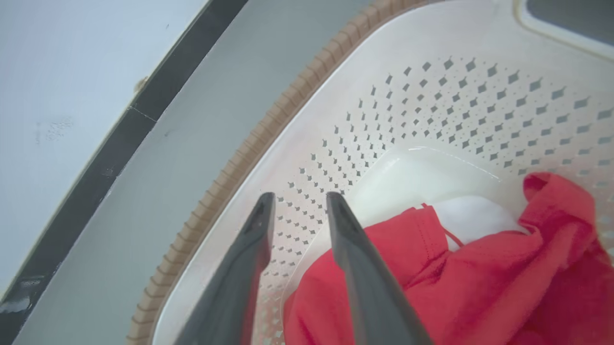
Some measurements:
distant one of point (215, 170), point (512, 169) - Point (215, 170).
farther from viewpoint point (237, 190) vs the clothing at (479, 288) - The clothing at (479, 288).
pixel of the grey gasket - Not found.
